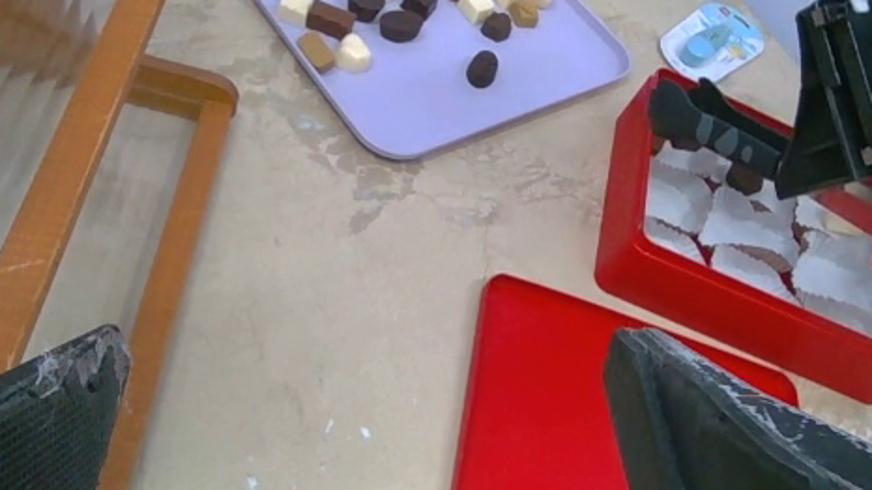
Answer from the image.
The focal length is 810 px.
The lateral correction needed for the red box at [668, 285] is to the right.
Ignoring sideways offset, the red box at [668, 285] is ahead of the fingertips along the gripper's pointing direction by 258 mm.
